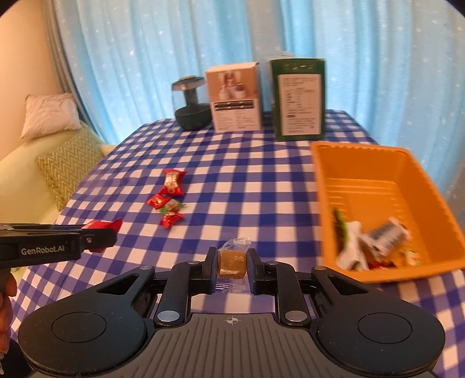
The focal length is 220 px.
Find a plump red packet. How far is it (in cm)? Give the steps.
Position in the image: (170, 218)
Opposite edges: (161, 225), (177, 212)
Apparent span = √((177 − 161)² + (225 − 212)²) = 21 px
Physical span ≈ 3.4 cm
Depth = focal length × physical span / apparent span = 220 × 3.4 / 21 = 35.6 cm
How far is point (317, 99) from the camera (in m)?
0.432
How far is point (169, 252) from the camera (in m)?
0.310
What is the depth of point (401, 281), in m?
0.206
